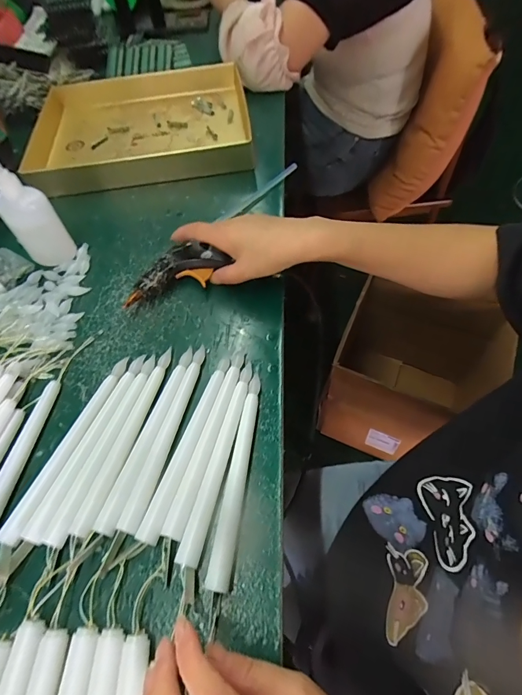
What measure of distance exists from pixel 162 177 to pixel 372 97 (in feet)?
1.895

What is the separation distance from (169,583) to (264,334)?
0.737 feet

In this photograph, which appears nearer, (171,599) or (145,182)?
(171,599)

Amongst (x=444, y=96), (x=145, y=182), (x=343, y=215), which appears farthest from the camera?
(x=343, y=215)

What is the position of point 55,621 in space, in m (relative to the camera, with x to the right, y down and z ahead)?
(-0.139, 0.185, 0.256)

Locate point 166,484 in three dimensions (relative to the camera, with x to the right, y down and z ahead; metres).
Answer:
(-0.076, 0.110, 0.305)

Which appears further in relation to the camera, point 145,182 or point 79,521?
point 145,182

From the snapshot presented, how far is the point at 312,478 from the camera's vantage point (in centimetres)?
52.6

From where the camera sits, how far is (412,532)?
37.8 centimetres

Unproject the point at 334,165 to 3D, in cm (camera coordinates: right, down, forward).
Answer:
(18.5, -45.5, 94.8)

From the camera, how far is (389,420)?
2.807 feet

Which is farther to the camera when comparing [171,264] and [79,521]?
[171,264]

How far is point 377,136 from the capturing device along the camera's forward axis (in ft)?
2.956

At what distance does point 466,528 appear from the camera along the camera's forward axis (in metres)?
0.304

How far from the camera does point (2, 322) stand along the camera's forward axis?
15.32 inches

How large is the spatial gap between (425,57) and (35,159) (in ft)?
2.648

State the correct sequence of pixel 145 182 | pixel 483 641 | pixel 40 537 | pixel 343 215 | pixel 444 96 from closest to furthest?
pixel 483 641, pixel 40 537, pixel 145 182, pixel 444 96, pixel 343 215

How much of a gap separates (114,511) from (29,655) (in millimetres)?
94

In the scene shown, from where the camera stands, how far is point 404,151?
2.875ft

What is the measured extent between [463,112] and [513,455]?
74.8 cm

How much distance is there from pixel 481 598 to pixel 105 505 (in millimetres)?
283

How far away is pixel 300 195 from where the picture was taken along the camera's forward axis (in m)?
1.007

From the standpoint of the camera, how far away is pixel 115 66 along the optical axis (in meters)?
0.723
